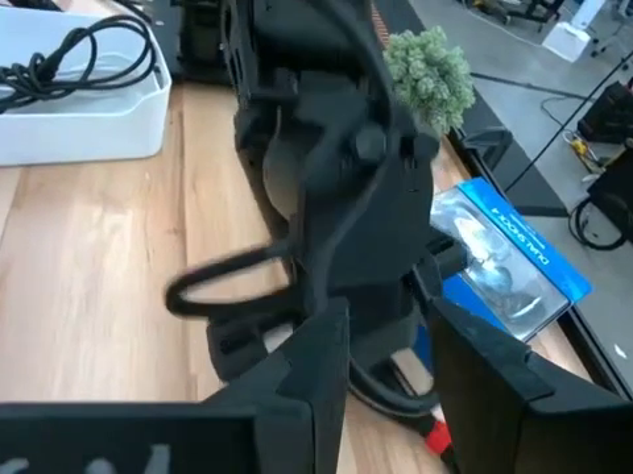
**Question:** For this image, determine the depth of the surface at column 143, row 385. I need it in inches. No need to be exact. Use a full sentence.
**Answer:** The camera is separated from the surface at column 143, row 385 by 12 in.

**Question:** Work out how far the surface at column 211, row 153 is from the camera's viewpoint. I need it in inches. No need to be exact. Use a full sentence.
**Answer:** By my estimate, the surface at column 211, row 153 is 19 in from the camera.

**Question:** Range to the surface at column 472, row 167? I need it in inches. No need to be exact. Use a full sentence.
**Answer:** The distance from the camera to the surface at column 472, row 167 is 24 in.

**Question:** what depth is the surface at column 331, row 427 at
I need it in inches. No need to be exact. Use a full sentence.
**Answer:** The surface at column 331, row 427 has a depth from the camera of 3 in.

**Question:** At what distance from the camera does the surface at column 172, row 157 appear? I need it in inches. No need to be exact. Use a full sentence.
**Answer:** Along the camera's viewing axis, the surface at column 172, row 157 is 19 in out.

